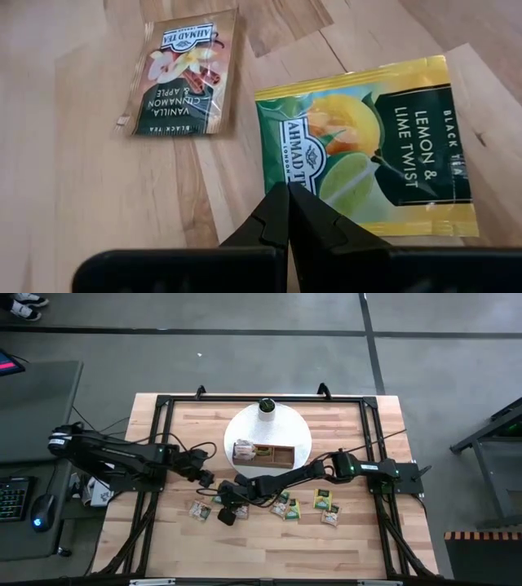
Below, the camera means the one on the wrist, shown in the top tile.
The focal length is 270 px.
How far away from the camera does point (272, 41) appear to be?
0.395ft

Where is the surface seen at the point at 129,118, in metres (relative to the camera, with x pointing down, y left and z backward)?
(-0.014, 0.066, -0.127)

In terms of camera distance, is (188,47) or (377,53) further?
(188,47)

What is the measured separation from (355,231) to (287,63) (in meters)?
0.078

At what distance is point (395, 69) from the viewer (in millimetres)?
97

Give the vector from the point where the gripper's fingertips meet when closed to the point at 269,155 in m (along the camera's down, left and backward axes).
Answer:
(-0.015, 0.009, 0.007)

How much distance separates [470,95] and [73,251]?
6.80 inches

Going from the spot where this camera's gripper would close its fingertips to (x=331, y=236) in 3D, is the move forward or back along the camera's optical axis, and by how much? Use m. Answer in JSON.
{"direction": "back", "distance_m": 0.047}

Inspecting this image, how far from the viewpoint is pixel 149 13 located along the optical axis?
0.473 feet

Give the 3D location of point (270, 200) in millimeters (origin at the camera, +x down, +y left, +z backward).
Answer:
(17, -2, -84)

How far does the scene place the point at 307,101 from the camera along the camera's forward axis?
103mm

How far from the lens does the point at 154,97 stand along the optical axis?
125 mm

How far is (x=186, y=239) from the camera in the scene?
104 mm

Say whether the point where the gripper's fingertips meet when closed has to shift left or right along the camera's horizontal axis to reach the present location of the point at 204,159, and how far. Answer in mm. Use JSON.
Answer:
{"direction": "left", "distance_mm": 36}

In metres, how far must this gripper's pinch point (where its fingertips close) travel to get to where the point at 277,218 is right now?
0.038

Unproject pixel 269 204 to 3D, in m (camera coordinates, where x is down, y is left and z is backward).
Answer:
(0.018, -0.002, -0.081)

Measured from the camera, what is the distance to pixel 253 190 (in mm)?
102

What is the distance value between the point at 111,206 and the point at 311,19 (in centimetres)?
12.3

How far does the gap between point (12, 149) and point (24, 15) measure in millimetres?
94

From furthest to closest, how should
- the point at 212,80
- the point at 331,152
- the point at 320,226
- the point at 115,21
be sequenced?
the point at 115,21
the point at 212,80
the point at 331,152
the point at 320,226

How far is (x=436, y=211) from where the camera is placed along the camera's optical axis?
0.084m

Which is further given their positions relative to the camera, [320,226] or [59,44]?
[59,44]

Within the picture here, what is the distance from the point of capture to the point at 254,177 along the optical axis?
10.3 centimetres

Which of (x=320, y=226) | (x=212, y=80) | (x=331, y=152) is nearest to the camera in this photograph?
(x=320, y=226)

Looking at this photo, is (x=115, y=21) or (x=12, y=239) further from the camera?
(x=115, y=21)

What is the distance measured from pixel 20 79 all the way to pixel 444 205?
22.2 centimetres

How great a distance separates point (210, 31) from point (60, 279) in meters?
0.130
